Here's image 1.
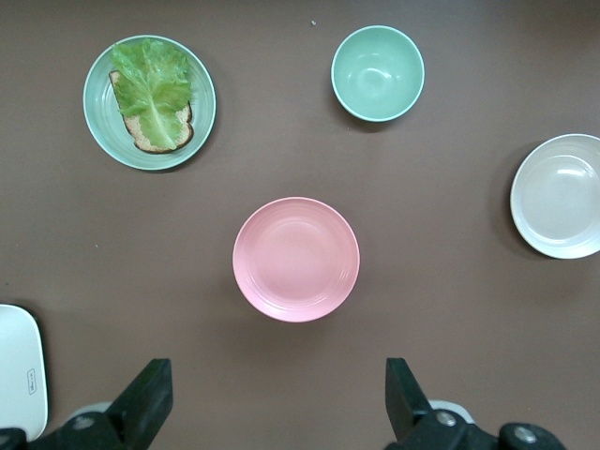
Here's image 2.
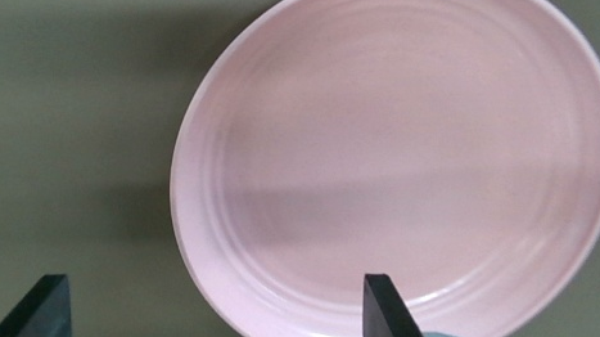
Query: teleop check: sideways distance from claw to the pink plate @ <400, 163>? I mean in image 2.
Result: 8 cm right
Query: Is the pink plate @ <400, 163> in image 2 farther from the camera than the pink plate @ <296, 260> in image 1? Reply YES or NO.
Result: NO
